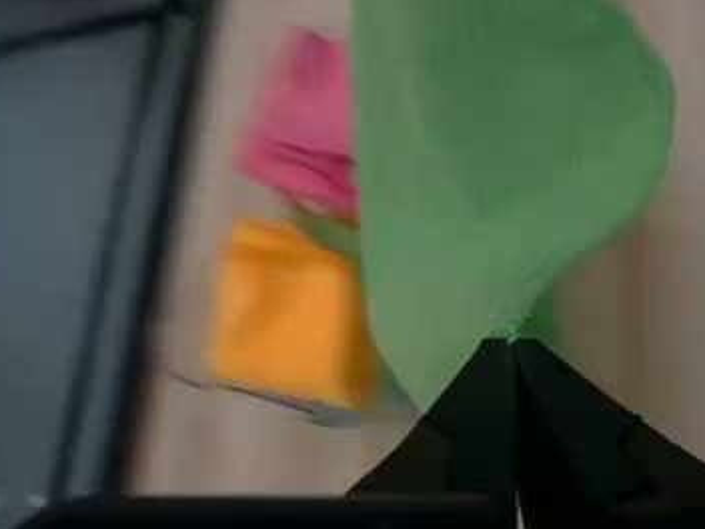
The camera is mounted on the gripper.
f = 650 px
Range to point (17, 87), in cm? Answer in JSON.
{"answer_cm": 239.3}
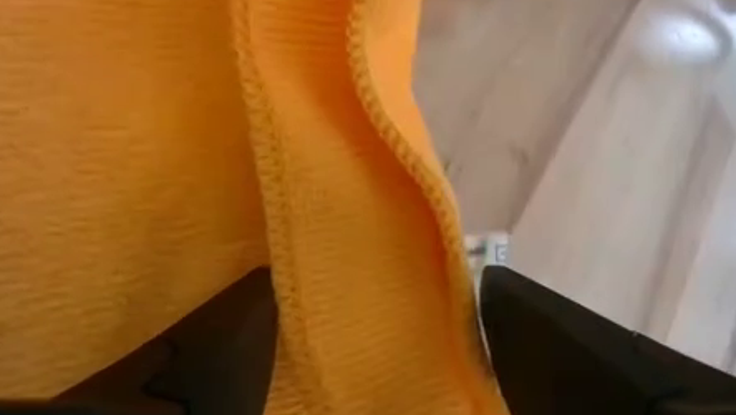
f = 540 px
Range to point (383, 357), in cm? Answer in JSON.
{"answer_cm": 11.0}
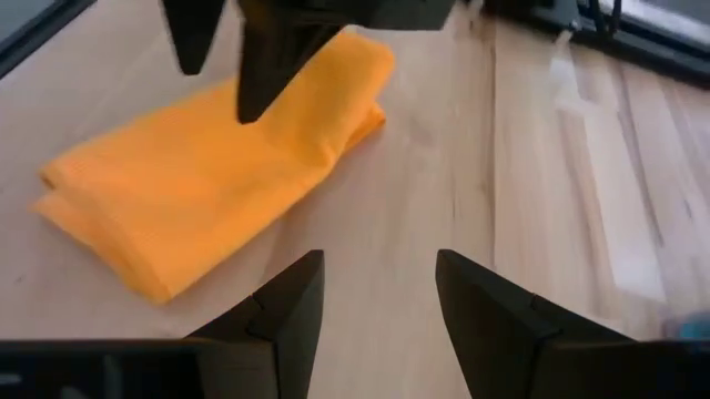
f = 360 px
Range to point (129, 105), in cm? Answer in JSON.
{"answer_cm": 23.2}
